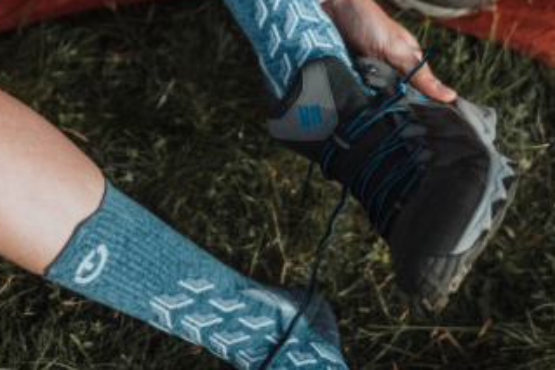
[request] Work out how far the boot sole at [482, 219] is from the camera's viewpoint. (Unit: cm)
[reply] 100.5 centimeters
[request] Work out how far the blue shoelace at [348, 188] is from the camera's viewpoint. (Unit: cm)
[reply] 107.6 centimeters
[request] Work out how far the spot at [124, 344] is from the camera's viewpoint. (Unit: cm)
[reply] 113.4 centimeters
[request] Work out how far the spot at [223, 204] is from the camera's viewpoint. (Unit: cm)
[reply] 120.3 centimeters
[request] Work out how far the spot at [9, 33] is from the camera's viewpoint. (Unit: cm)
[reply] 128.2 centimeters
